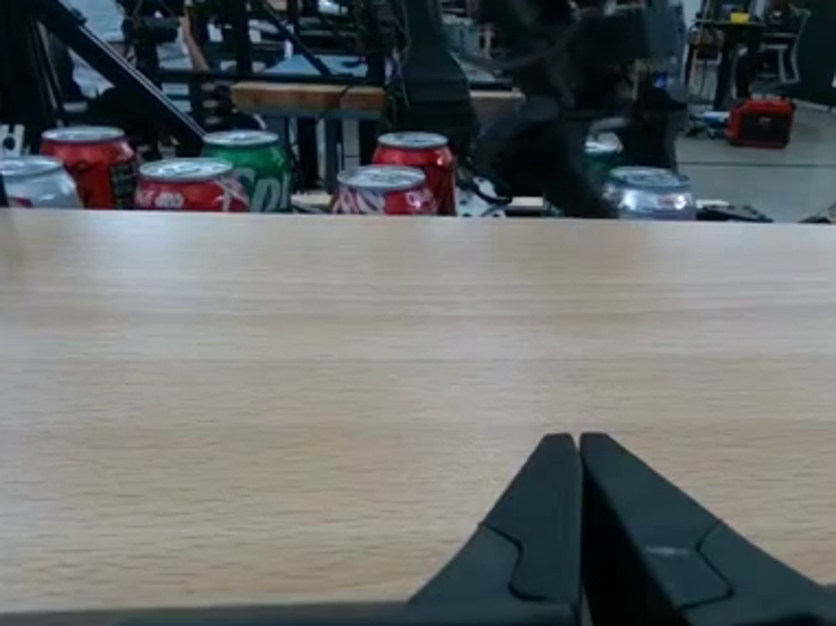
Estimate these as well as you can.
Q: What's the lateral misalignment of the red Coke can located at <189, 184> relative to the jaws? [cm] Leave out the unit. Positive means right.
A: -20.5
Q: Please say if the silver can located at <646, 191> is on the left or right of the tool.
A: right
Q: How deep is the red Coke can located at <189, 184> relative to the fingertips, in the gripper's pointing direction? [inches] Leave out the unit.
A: 13.4
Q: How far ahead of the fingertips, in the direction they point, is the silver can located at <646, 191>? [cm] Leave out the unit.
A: 40.5
